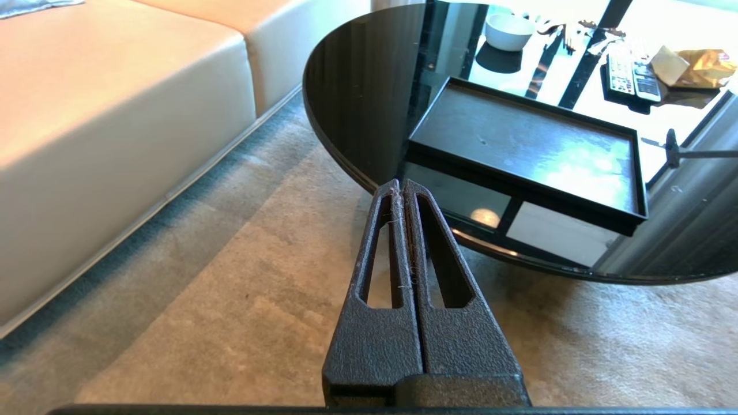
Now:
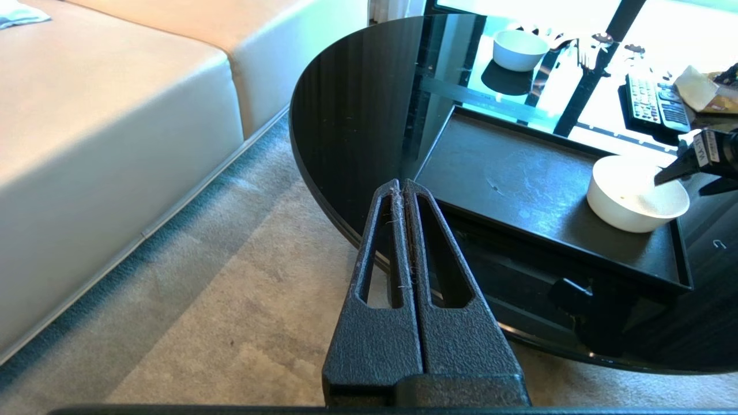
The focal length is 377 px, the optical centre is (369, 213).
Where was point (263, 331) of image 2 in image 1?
[275, 286]
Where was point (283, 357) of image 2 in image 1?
[294, 308]
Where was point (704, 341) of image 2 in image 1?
[654, 258]
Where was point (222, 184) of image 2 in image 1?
[234, 160]
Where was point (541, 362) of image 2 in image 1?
[529, 316]
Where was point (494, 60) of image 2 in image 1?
[487, 41]
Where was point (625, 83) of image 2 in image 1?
[605, 61]
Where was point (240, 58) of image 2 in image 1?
[255, 39]
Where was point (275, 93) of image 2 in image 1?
[286, 74]
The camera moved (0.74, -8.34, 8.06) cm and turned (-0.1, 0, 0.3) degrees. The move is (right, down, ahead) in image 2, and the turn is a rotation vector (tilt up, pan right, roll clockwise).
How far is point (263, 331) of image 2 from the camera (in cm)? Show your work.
Same point in image 1: (275, 286)
Lens distortion: small
Corrected for the turn = (275, 286) rotated by (0.1, 0, -0.3) degrees = (275, 286)
Parallax in y = 286 - 331 = -45 px
Pixels from centre = 286 - 213 = 73 px
Depth = (focal length · move down - pixels from centre · move ahead) / parallax = (377 · (-8.34) - 73 · 8.06) / (-45) = (-3144.18 - 588.38) / (-45) = -3732.56 / (-45) = 82.9 cm
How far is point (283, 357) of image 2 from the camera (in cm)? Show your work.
Same point in image 1: (294, 308)
Lens distortion: small
Corrected for the turn = (294, 308) rotated by (0.1, 0, -0.3) degrees = (295, 308)
Parallax in y = 308 - 357 = -49 px
Pixels from centre = 308 - 213 = 95 px
Depth = (focal length · move down - pixels from centre · move ahead) / parallax = (377 · (-8.34) - 95 · 8.06) / (-49) = (-3144.18 - 765.7) / (-49) = -3909.88 / (-49) = 79.8 cm
